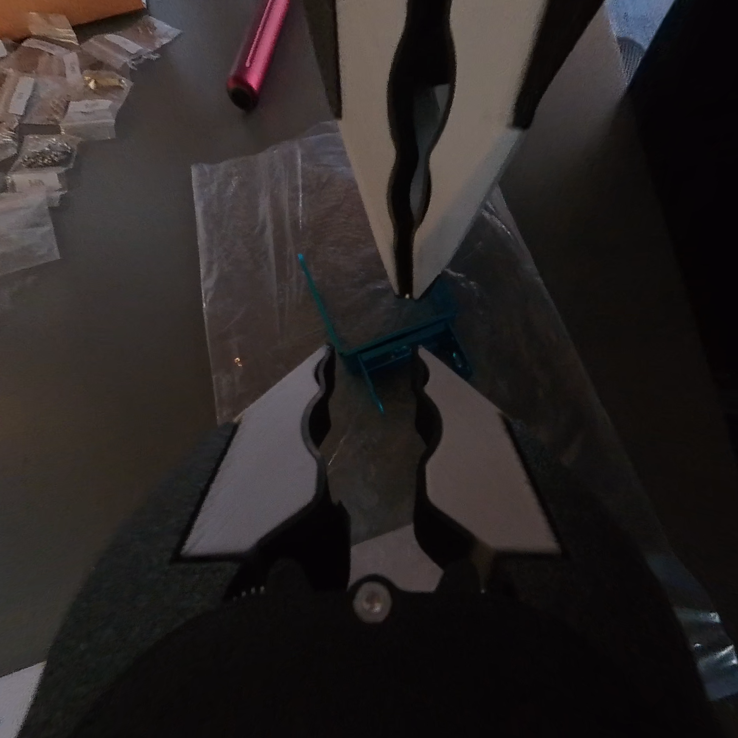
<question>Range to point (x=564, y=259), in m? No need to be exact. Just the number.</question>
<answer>0.18</answer>
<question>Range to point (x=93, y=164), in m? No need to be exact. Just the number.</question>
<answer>0.23</answer>
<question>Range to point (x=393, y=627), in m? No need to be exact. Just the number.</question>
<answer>0.05</answer>
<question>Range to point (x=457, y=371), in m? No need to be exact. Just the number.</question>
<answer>0.16</answer>
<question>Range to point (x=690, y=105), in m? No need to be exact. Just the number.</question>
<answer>0.17</answer>
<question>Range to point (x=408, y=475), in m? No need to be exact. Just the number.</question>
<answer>0.15</answer>
